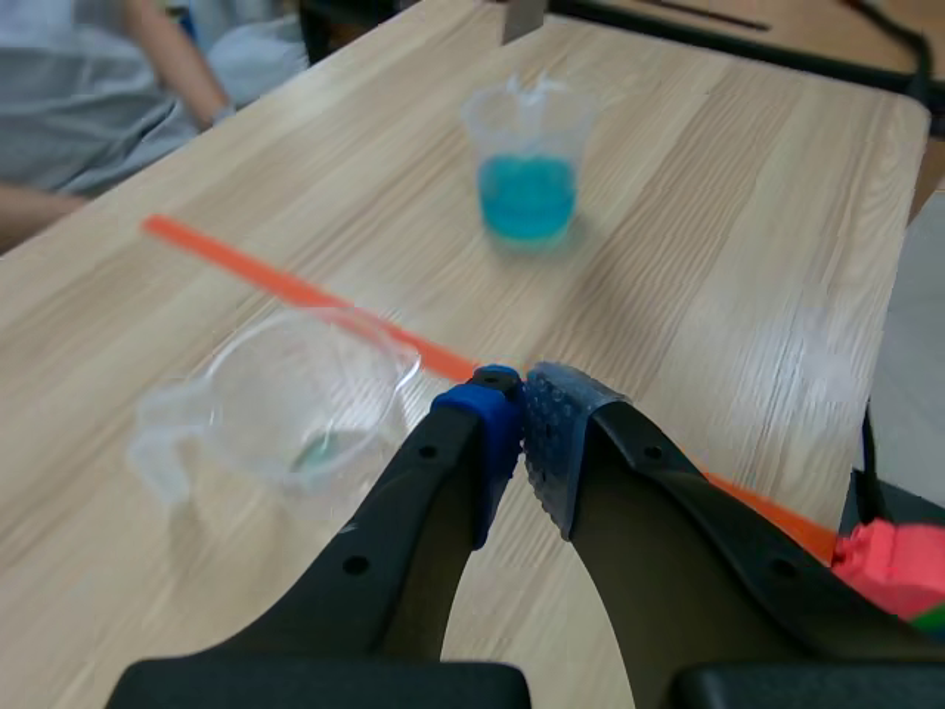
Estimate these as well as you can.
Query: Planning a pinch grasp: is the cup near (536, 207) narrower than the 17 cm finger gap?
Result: Yes.
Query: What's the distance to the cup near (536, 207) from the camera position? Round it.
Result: Looks like 43 cm.
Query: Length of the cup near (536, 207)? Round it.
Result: Estimated 11 cm.
